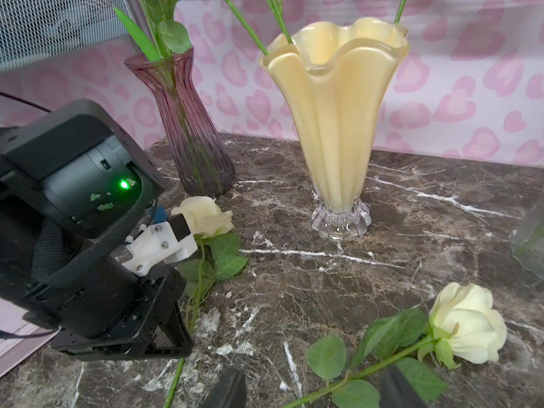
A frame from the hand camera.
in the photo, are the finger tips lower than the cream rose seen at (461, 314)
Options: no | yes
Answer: yes
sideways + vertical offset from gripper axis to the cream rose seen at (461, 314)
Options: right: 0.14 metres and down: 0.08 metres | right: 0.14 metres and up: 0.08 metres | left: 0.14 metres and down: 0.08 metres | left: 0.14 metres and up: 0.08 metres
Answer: right: 0.14 metres and down: 0.08 metres
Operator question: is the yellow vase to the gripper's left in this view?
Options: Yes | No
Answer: No
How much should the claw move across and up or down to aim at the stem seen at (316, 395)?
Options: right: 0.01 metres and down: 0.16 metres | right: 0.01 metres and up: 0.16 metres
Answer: right: 0.01 metres and down: 0.16 metres
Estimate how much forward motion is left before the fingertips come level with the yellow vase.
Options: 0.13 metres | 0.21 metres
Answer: 0.21 metres
